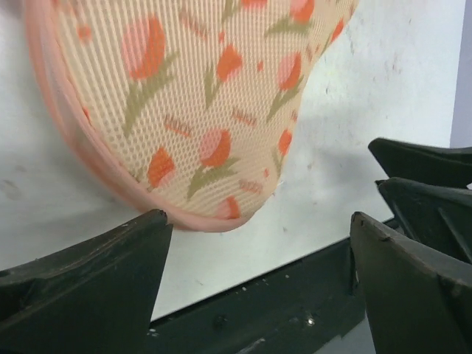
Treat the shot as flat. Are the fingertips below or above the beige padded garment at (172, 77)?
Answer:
below
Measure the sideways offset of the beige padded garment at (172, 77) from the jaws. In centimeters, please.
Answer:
left: 4.4cm
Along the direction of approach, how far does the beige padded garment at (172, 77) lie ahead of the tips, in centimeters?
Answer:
5.8cm
